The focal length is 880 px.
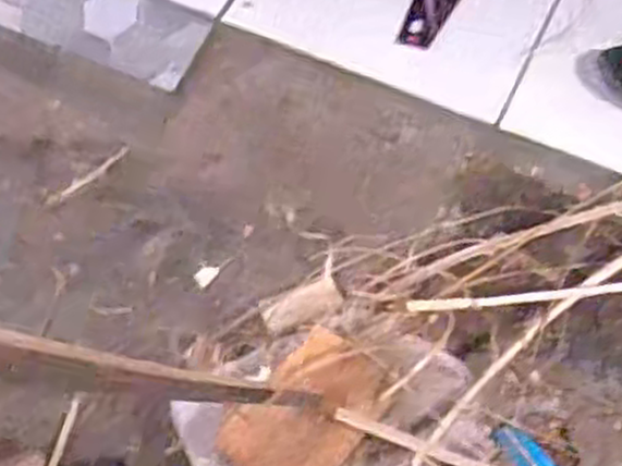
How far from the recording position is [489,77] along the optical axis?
3.844ft

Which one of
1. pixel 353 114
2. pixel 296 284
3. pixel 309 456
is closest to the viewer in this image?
pixel 309 456

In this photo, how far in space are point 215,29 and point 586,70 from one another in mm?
513

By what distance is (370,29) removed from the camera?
4.032ft

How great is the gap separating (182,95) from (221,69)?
0.212ft

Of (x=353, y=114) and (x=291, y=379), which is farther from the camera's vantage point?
(x=353, y=114)

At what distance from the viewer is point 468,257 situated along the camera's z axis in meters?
1.071

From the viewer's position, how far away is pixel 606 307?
1.041 meters

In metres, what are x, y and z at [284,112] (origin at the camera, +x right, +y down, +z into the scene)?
(-0.033, -0.160, 1.204)

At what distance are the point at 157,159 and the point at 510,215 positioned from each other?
18.45 inches

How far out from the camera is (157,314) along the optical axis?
1095 millimetres

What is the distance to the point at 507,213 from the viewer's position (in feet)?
3.627

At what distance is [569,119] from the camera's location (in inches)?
44.73

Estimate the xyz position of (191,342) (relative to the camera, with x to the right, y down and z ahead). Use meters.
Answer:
(-0.142, 0.132, 1.064)

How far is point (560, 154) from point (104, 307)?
609mm

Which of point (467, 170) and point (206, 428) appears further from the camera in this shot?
point (467, 170)

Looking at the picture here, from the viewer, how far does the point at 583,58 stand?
1.165 meters

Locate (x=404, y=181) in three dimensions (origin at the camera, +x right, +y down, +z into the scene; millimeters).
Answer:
(123, -67, 1142)

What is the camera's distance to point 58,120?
1.223m

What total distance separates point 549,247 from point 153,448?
0.531 m

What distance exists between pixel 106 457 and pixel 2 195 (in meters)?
0.392

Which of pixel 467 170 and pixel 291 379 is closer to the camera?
pixel 291 379

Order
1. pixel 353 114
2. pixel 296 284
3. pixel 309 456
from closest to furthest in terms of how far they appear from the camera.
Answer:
pixel 309 456 → pixel 296 284 → pixel 353 114
